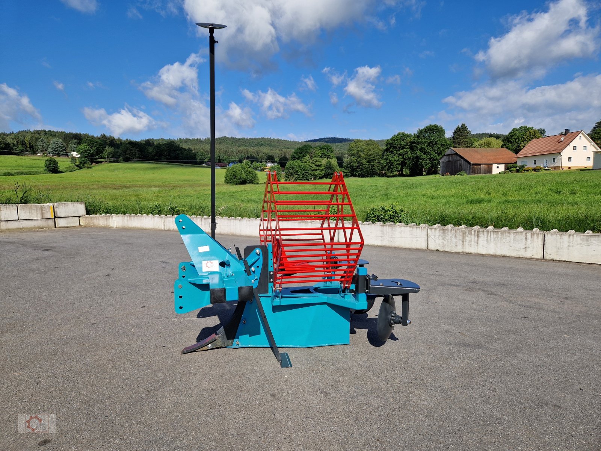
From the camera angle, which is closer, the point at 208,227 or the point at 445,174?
the point at 208,227

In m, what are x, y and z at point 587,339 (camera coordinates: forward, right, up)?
(4.93, 3.75, -1.48)

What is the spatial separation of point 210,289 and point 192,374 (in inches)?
36.0

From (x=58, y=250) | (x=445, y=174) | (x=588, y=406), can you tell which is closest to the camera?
(x=588, y=406)

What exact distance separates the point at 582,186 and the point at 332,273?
26559 millimetres

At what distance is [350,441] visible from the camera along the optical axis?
295cm

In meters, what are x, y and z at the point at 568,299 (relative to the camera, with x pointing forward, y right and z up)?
(6.65, 4.72, -1.30)

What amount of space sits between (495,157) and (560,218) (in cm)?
6675

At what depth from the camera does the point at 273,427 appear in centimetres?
312

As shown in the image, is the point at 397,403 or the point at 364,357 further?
the point at 364,357

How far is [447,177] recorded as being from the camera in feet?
160

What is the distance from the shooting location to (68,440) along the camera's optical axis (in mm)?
2932

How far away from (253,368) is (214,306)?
2534mm

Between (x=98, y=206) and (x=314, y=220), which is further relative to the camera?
(x=98, y=206)

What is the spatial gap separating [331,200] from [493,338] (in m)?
2.85

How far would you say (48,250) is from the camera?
37.6ft

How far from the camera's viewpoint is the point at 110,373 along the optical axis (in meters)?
4.02

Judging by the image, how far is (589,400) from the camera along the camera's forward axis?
3.53 m

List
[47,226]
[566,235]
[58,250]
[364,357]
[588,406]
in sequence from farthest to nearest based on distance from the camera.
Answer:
[47,226] → [58,250] → [566,235] → [364,357] → [588,406]

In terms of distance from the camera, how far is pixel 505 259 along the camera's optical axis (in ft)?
33.0

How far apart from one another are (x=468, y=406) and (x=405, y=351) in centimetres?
121

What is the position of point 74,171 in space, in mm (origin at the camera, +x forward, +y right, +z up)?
(61500, -36784, 8837)

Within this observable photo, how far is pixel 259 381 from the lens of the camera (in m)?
3.86
